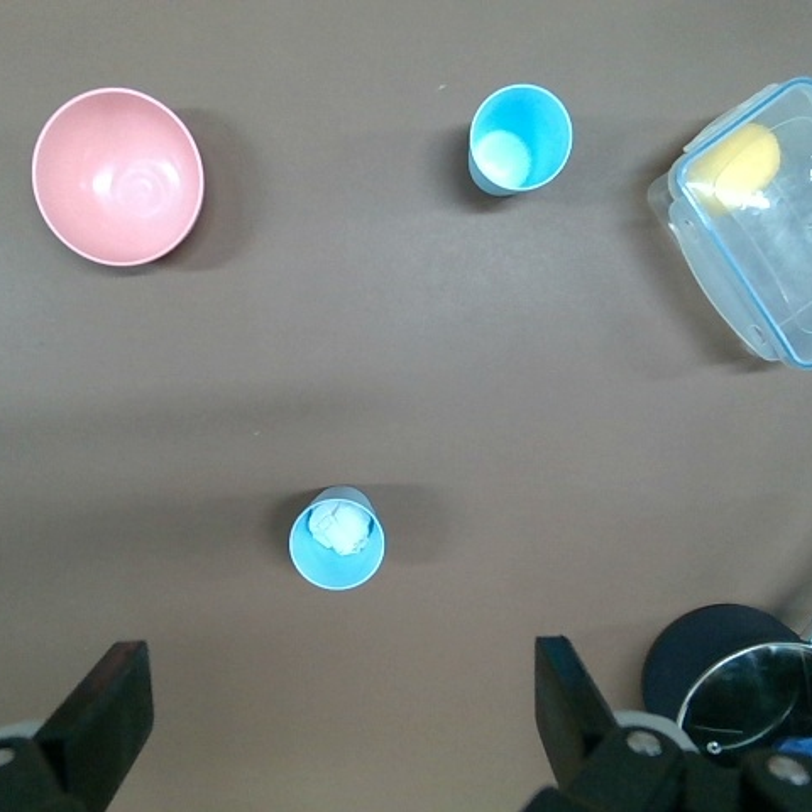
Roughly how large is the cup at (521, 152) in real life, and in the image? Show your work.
Physical size ~ 8.8 cm
Opposite edges: (521, 85), (521, 192)
Apparent size = 192 - 85 = 107 px
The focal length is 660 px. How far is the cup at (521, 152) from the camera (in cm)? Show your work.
Depth = focal length * physical size / apparent size = 660 * 8.8 / 107 = 54.3 cm
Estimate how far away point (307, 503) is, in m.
0.602
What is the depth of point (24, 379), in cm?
58.3
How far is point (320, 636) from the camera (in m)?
0.620
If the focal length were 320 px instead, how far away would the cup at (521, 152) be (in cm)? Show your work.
Depth = focal length * physical size / apparent size = 320 * 8.8 / 107 = 26.3 cm
